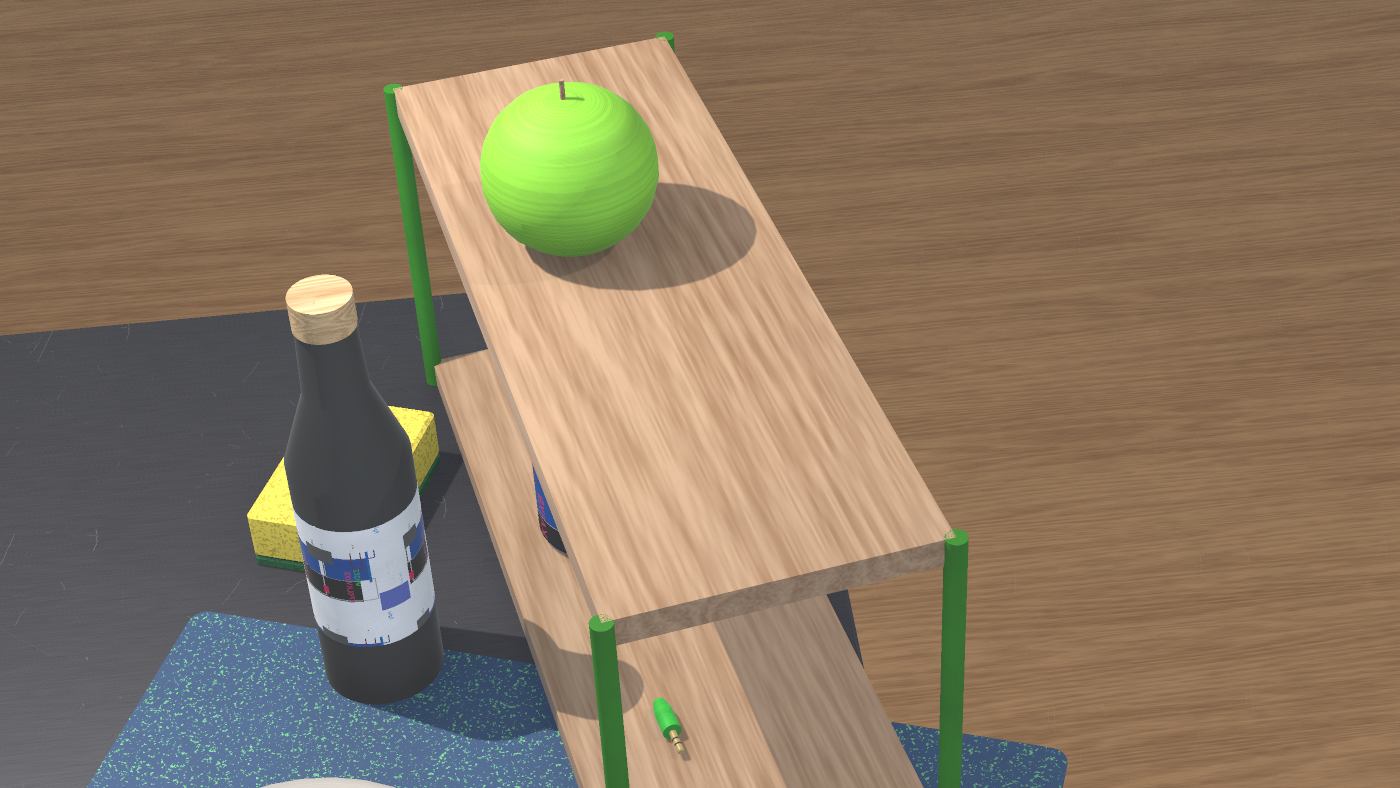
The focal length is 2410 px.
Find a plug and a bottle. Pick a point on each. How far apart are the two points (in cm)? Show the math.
Plug: pixel (668, 722), depth ≈ 114.9 cm
Bottle: pixel (357, 509), depth ≈ 112.0 cm
Offset in the image plane ≈ 17.7 cm
Depth offset = 114.9 - 112.0 = 2.9 cm
Total distance = √(offset in the image plane² + depth offset²) = √(17.7² + 2.9²) = 17.9 cm
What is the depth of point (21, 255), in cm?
314.3
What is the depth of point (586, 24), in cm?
354.4
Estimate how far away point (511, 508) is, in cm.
128.9
